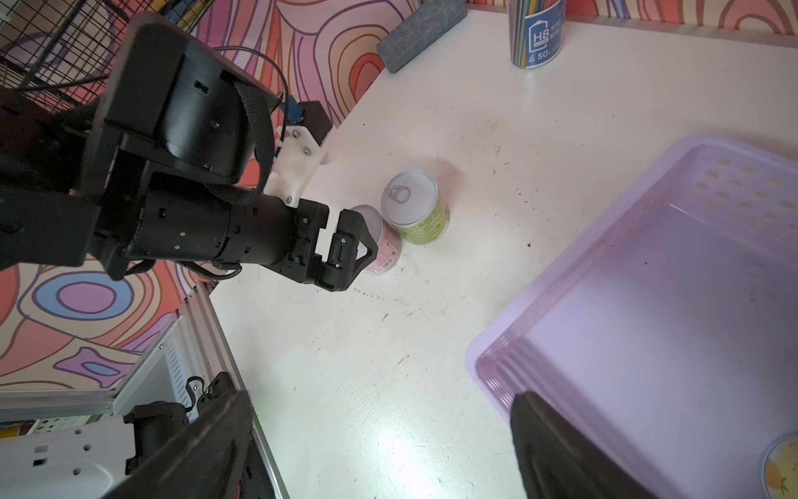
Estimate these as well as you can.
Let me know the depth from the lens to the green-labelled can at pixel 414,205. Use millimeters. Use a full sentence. The green-labelled can at pixel 414,205 is at a depth of 344 mm.
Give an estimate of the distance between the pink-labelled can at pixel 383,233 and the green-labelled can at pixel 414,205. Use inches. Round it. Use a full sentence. In the real scene, the pink-labelled can at pixel 383,233 and the green-labelled can at pixel 414,205 are separated by 2 in, point to point.
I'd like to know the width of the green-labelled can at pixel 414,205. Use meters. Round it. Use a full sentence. For the green-labelled can at pixel 414,205, the width is 0.09 m.
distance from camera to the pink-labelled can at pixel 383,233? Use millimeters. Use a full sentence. From the viewpoint of this photo, the pink-labelled can at pixel 383,233 is 356 mm away.
